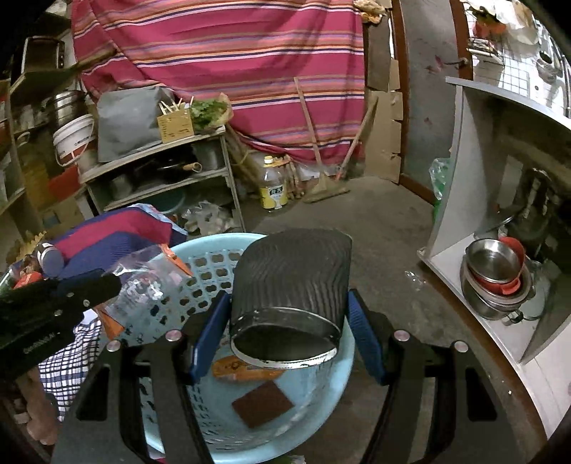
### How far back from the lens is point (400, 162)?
The distance between the lens and point (400, 162) is 137.9 cm.

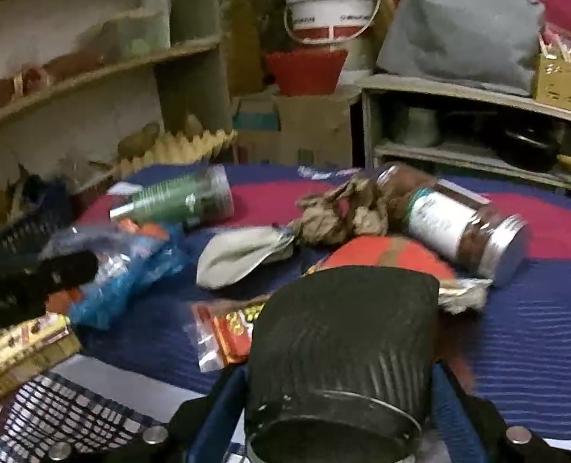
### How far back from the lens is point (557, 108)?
The distance between the lens and point (557, 108) is 63.8 cm.

